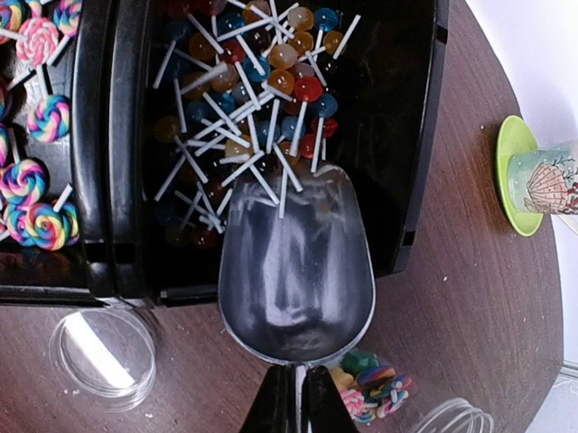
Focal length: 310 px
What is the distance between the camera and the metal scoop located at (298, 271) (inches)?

Estimated at 5.1 in.

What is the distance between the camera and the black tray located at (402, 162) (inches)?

Estimated at 5.1 in.

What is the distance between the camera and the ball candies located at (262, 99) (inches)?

Estimated at 5.6 in.

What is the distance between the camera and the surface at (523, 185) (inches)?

Estimated at 11.2 in.

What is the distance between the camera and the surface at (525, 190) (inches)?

Estimated at 11.1 in.

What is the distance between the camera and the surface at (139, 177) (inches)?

Estimated at 3.2 in.

